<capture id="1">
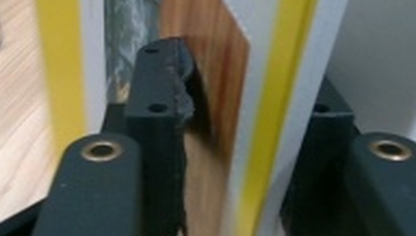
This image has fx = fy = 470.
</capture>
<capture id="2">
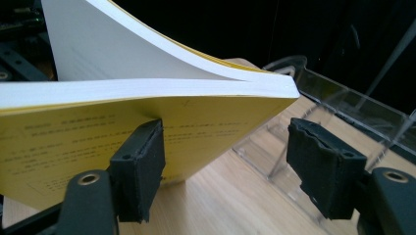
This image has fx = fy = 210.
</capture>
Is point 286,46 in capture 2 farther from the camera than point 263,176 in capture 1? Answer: Yes.
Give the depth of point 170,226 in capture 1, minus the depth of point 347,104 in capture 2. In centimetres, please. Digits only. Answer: -23.7
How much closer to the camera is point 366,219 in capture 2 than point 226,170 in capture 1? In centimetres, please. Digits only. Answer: 2.9
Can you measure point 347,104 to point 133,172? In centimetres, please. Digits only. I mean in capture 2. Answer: 35.8
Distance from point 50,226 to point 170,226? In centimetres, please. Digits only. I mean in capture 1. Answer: 3.4
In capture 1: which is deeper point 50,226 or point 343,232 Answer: point 343,232
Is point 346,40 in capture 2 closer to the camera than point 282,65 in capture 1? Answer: No.
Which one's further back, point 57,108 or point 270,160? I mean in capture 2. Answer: point 270,160
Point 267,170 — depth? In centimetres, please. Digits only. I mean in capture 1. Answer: 8.5
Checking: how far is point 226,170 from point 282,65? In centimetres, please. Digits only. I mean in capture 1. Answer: 2.8
